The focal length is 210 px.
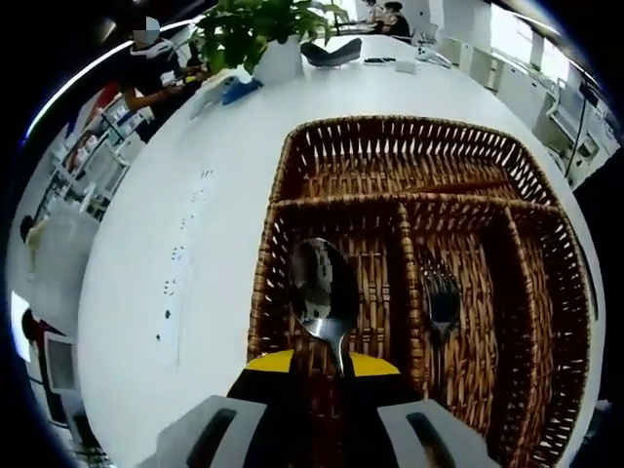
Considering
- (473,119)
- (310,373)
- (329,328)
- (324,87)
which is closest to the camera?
(329,328)

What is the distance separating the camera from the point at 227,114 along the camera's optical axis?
1.154 feet

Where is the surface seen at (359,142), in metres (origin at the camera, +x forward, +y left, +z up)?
(0.179, -0.034, 0.109)

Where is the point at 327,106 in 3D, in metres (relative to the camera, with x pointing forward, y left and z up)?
(0.270, -0.004, 0.237)

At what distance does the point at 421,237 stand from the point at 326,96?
0.318 metres

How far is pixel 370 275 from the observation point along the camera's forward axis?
0.145m

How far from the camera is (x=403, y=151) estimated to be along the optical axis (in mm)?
183

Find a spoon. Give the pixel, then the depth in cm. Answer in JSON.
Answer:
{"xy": [324, 293], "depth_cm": 10.8}

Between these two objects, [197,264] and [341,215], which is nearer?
[341,215]

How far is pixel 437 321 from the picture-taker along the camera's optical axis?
108 millimetres

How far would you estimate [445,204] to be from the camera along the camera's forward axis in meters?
0.115

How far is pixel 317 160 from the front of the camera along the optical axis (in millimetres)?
198

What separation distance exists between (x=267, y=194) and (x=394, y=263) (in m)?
0.147

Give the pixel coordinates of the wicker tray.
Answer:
(274, 175)

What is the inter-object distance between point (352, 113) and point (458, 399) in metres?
0.348

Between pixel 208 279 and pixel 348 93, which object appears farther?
pixel 348 93

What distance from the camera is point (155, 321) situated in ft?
0.572

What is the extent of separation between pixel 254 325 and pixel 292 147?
0.141 m

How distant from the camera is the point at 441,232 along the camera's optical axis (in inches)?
5.56

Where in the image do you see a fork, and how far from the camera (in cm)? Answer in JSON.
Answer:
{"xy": [441, 303], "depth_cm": 11.1}
